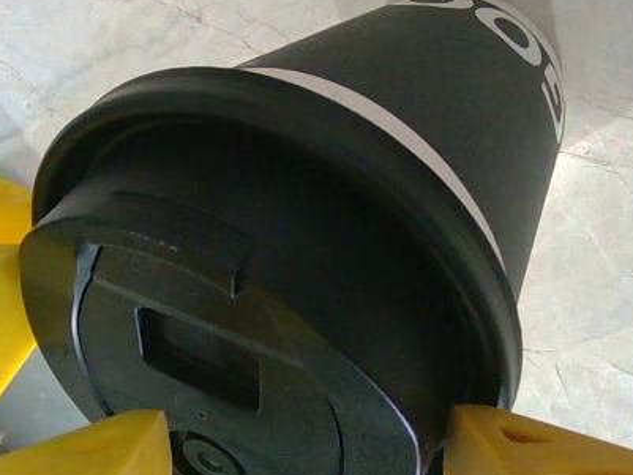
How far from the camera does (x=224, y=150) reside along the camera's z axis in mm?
85

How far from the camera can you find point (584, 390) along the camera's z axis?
8.72 inches

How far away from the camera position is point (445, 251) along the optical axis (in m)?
0.082

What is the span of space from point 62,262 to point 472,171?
0.209 feet

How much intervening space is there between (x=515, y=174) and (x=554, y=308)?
0.114m

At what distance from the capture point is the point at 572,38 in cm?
16.0

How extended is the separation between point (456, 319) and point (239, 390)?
0.112ft

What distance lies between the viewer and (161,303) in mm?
86

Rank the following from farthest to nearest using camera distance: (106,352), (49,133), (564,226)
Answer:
(49,133)
(564,226)
(106,352)

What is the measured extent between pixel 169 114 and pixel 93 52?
198mm

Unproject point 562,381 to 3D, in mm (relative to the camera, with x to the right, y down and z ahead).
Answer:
(87, 51, 224)

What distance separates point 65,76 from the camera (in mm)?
279

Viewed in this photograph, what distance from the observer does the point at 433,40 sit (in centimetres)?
12.6

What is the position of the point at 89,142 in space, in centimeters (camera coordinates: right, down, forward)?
(-3.6, -1.5, 9.6)

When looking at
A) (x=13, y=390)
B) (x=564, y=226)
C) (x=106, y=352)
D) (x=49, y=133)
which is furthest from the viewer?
(x=13, y=390)

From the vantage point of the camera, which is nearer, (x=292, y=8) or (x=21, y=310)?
(x=21, y=310)

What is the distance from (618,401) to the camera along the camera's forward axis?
8.53 inches

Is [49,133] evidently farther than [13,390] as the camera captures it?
No

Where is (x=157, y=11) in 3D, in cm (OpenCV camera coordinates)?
(-6.0, -8.6, 22.9)

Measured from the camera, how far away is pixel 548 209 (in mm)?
191

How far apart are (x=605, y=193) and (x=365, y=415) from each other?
12.8 cm

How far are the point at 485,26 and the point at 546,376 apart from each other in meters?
0.136

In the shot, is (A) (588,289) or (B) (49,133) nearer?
(A) (588,289)
